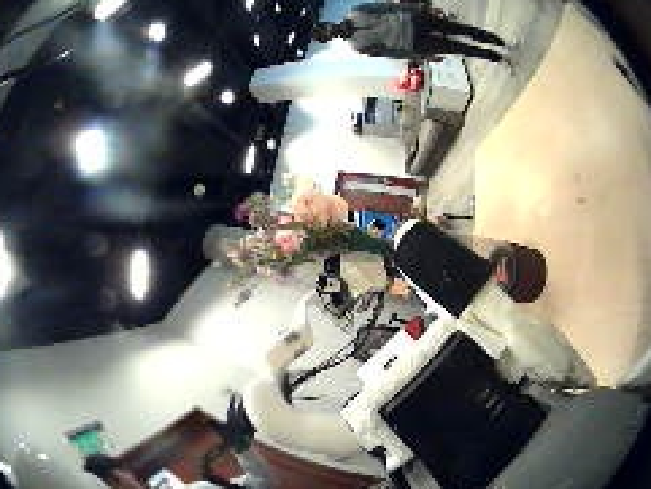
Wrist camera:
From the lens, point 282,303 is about 8.9 feet away.
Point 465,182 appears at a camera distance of 6.8 feet.
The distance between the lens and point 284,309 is 8.6 feet.
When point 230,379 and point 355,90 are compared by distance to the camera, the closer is point 230,379.
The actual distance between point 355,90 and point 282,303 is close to 13.4 feet.
